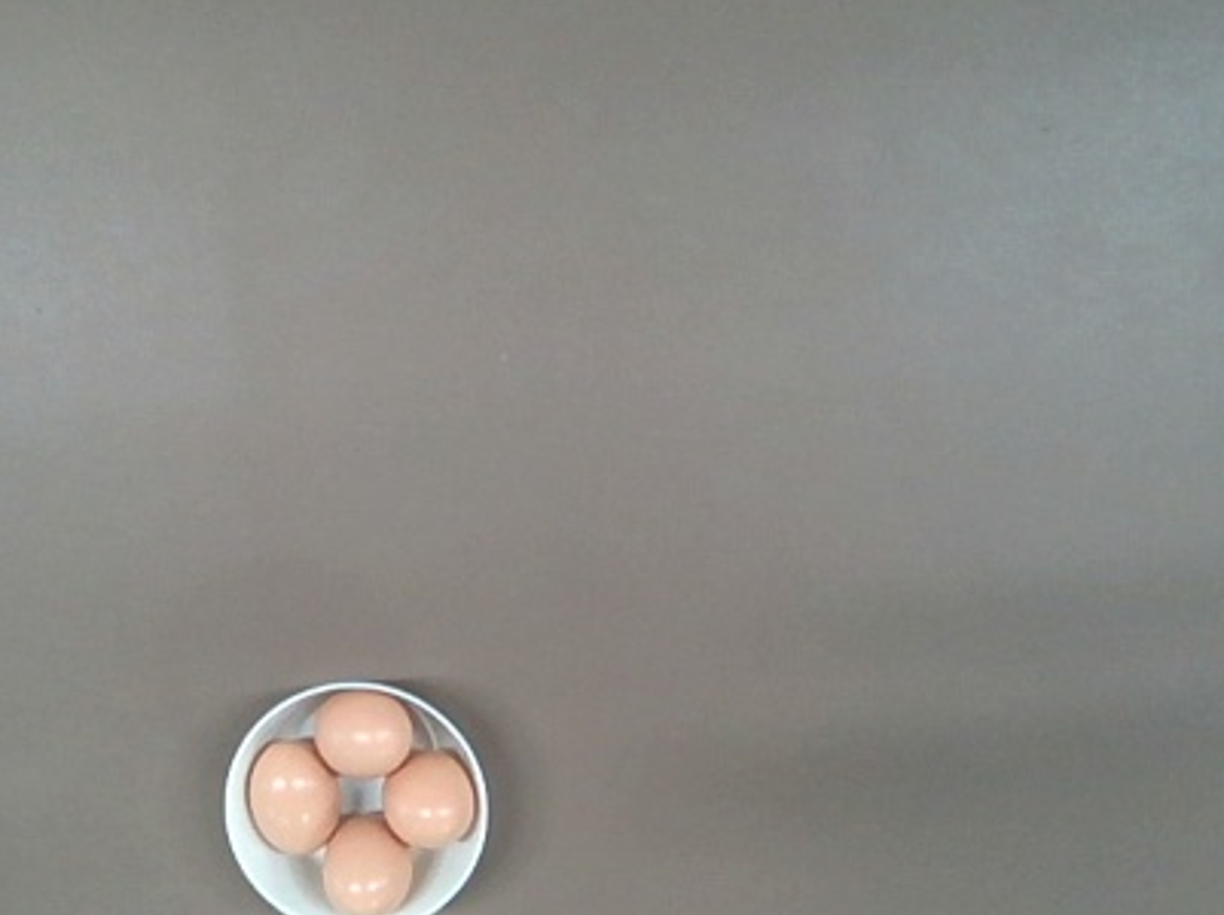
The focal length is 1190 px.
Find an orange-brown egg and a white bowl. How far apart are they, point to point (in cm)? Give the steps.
Orange-brown egg: pixel (364, 730), depth ≈ 52.0 cm
White bowl: pixel (285, 876), depth ≈ 54.4 cm
Offset across the image ≈ 8.1 cm
Depth offset = 54.4 - 52.0 = 2.4 cm
Straight-line distance = √(offset across the image² + depth offset²) = √(8.1² + 2.4²) = 8.4 cm
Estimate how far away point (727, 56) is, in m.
0.530
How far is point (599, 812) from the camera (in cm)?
57.4
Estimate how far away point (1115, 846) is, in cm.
56.7
